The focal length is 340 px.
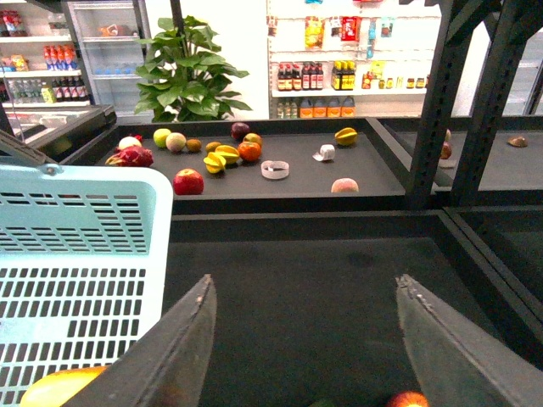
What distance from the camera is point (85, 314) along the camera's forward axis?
470 mm

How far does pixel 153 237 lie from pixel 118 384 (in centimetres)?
28.7

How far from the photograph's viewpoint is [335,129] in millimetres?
1637

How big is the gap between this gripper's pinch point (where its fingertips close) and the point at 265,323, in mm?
581

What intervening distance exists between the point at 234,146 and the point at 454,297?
1055 millimetres

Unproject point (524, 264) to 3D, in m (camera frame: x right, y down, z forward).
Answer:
(0.583, 0.130, 0.771)

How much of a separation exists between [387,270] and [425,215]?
0.667 feet

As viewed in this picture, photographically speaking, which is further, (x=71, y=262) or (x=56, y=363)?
(x=71, y=262)

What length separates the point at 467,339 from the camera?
71 mm

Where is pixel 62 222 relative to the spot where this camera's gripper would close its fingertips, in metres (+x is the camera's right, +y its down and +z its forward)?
(-0.274, -0.004, 0.325)

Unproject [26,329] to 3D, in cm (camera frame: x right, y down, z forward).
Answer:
(-33.1, 16.4, 45.1)

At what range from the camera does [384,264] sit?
0.78 meters

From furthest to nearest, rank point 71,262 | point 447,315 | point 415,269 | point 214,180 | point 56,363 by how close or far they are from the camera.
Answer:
point 214,180
point 415,269
point 71,262
point 56,363
point 447,315

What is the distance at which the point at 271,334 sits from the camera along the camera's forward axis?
62.5 cm

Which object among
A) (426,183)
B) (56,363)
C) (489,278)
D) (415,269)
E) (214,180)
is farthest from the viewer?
(214,180)

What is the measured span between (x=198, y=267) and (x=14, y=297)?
1.197 ft

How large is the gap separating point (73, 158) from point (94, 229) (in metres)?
0.92

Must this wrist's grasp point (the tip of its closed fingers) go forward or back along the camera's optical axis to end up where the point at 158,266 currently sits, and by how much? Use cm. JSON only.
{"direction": "forward", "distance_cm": 22.1}

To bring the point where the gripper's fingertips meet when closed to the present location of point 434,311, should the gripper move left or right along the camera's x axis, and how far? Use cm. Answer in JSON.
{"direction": "right", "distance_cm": 3.1}

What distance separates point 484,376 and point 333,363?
561 mm

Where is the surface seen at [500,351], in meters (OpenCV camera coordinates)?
(0.047, 0.030, 0.069)

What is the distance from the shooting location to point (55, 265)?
491mm

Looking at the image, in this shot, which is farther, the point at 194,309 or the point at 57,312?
the point at 57,312

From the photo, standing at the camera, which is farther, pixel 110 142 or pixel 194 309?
pixel 110 142

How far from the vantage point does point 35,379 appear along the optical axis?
42.1 centimetres

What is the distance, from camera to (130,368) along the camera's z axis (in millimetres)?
65

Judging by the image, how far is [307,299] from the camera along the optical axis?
2.279 feet
